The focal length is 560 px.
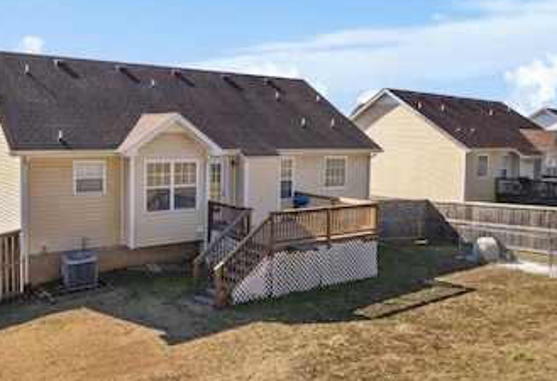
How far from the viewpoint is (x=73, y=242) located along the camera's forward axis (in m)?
15.5

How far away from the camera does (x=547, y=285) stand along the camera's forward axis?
1659 cm

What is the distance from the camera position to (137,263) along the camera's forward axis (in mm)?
16881

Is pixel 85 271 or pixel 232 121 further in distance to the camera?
pixel 232 121

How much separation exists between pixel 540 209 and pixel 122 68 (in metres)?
15.3

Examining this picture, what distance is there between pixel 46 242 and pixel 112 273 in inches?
87.9

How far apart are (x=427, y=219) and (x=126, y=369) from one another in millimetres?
16980

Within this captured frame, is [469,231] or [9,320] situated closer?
[9,320]

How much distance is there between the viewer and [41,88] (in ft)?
55.6

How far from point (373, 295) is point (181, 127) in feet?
23.6

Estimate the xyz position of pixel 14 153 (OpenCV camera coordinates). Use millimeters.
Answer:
(-7085, -1006, 14020)

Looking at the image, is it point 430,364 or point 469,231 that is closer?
point 430,364

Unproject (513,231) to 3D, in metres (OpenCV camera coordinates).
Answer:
(7.69, 1.35, 20.39)

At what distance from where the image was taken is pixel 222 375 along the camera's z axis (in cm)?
947

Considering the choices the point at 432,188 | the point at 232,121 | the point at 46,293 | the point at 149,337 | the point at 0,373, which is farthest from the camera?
the point at 432,188

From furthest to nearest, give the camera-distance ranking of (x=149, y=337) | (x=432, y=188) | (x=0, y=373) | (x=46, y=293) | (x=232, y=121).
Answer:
1. (x=432, y=188)
2. (x=232, y=121)
3. (x=46, y=293)
4. (x=149, y=337)
5. (x=0, y=373)

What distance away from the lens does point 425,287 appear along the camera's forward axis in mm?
16224

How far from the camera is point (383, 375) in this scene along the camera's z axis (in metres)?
9.56

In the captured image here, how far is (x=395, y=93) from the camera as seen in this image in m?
32.0

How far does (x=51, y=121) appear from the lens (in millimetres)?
15849

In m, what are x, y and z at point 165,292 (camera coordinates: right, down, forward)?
(-3.06, 2.73, 14.68)

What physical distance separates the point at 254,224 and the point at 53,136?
7.19 m

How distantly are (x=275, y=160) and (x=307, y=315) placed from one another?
7.64 meters
